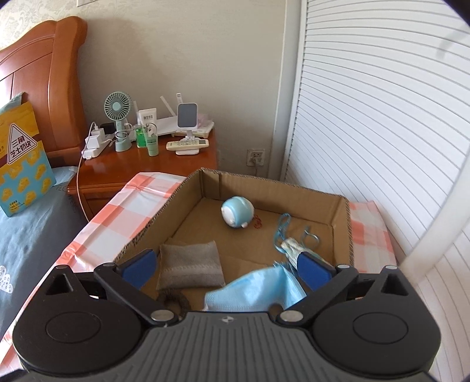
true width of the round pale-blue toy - 1.9 inches.
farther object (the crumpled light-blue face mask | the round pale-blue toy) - The round pale-blue toy.
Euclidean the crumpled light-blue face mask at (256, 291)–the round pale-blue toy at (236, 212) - 5.1 inches.
